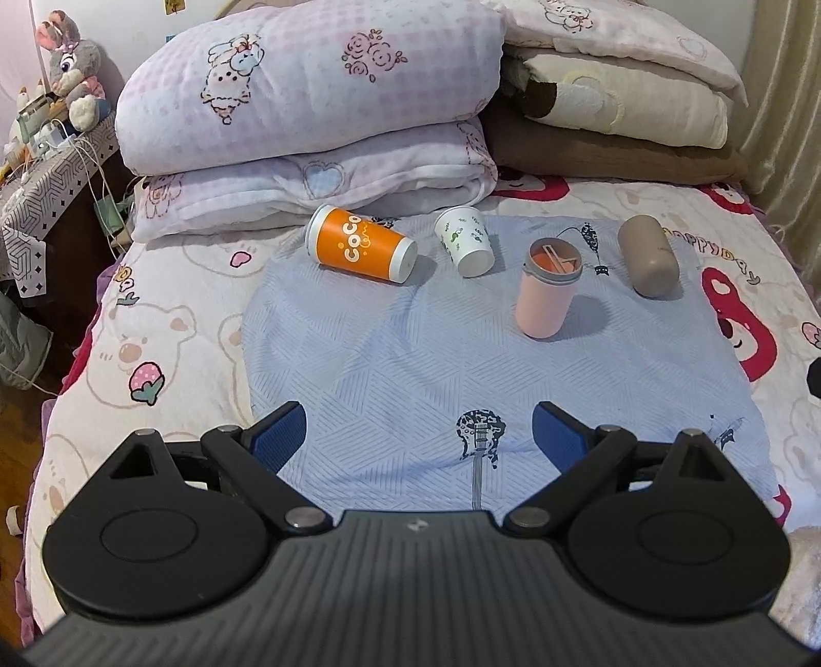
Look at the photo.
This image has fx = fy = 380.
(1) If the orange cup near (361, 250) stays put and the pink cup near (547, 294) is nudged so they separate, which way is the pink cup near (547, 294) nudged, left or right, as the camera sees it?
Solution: right
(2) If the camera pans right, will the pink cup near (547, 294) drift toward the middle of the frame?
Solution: yes
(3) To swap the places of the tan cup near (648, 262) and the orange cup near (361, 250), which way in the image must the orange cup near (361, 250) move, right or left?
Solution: right
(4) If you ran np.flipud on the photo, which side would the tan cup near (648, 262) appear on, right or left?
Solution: right
